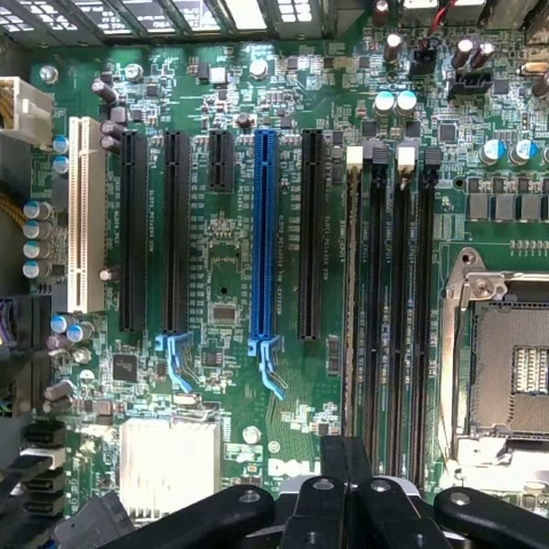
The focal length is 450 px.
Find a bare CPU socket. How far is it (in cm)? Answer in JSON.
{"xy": [535, 366], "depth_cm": 19.2}
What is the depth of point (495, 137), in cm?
19.1
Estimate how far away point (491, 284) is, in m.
0.188
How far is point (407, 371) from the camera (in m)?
0.196
